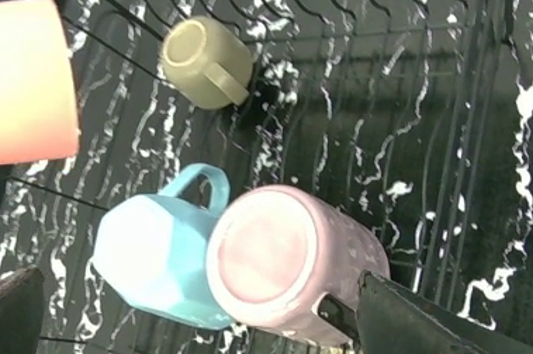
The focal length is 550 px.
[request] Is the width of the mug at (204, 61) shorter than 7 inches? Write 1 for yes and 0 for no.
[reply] 1
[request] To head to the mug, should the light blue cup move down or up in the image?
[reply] up
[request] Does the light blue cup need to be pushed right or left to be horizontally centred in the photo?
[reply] right
